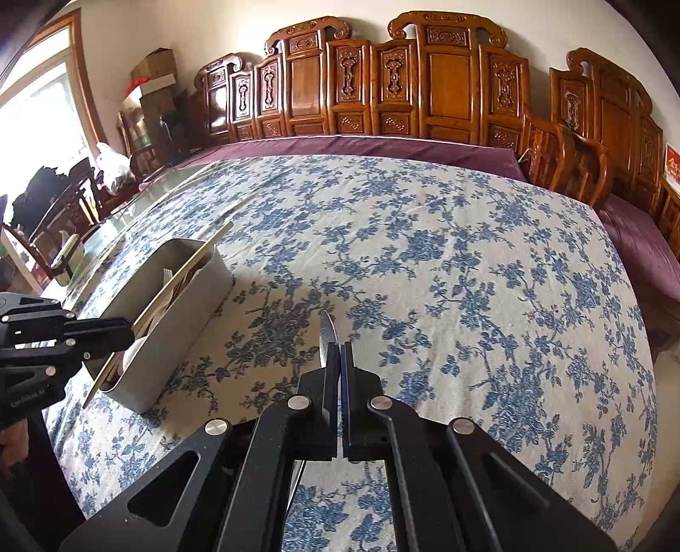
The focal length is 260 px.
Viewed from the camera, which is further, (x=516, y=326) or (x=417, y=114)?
(x=417, y=114)

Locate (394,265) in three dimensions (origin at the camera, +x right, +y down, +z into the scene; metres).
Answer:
(0.062, -0.024, 0.287)

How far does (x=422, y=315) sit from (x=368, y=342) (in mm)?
58

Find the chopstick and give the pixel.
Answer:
(192,262)

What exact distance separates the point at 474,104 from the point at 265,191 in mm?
937

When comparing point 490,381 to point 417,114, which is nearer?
point 490,381

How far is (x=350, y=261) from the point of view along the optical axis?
0.986ft

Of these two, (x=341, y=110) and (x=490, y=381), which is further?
(x=341, y=110)

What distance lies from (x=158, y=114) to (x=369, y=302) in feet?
6.894

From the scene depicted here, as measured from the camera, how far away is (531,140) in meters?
0.618

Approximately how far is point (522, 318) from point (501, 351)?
5.0 centimetres

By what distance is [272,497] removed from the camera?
42 millimetres

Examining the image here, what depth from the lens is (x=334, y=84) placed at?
97.3 centimetres

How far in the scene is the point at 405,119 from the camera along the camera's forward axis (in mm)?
944

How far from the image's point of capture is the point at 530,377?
17.3 cm

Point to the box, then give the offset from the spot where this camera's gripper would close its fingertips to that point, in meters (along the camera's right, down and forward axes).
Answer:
[179, 323], offset (-0.159, 0.000, 0.094)

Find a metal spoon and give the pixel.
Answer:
[327,336]

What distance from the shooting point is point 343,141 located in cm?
97.9

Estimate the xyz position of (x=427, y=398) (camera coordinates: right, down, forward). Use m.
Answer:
(0.070, 0.087, 0.183)

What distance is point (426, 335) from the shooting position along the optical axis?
0.727ft
